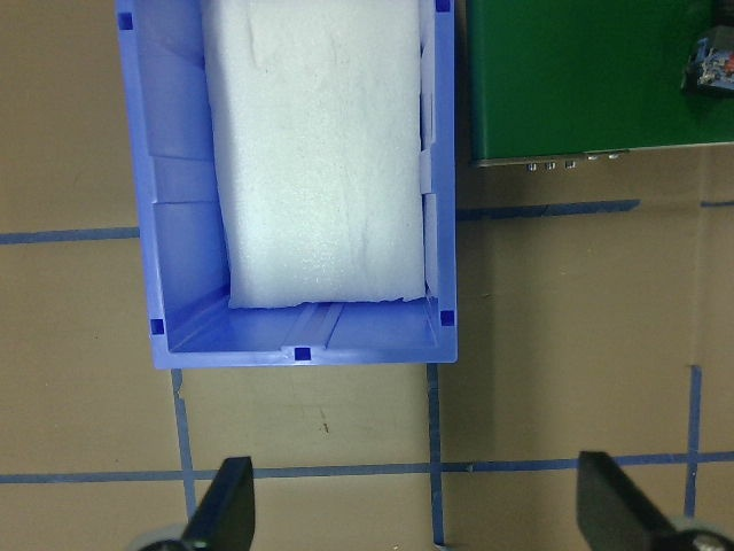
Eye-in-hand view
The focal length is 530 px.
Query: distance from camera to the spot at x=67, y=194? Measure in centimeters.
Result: ~46.9cm
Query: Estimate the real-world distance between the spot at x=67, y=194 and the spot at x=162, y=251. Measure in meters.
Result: ~0.190m
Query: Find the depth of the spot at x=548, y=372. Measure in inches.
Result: ~19.0in
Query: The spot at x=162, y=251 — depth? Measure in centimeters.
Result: ~34.6cm
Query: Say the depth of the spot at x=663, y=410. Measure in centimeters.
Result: ~48.6cm
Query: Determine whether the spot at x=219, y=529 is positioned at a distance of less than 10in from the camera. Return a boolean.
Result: True
